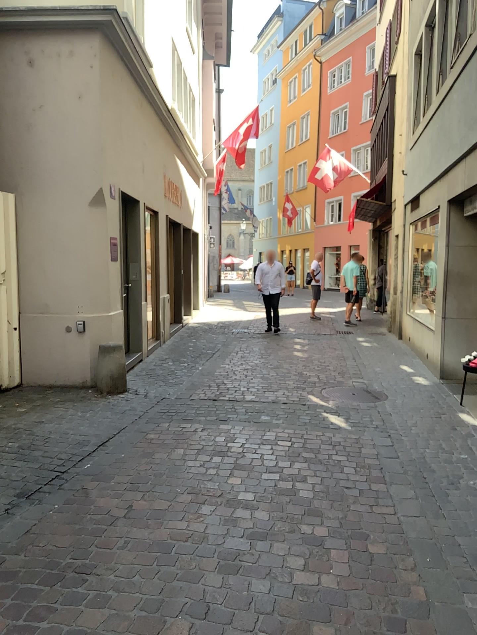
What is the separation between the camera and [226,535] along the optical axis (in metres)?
2.75

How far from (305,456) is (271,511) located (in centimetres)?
96

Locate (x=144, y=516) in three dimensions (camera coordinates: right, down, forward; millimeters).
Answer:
(-531, 1116, 2967)

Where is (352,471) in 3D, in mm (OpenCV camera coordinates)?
(782, 1077, 3684)

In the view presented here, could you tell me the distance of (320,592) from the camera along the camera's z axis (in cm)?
230

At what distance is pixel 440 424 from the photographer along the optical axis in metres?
4.78

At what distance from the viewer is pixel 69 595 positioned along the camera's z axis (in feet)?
7.40

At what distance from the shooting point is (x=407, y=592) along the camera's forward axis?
233cm

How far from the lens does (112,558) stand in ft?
8.32

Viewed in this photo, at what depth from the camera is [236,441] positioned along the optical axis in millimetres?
4266

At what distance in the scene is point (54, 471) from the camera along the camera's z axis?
363cm

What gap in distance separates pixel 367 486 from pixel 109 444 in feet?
6.52

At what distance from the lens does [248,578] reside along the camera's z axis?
2.39 metres

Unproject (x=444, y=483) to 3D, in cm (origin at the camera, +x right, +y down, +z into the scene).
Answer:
(135, 111, 351)

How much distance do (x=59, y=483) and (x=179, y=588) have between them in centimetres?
144
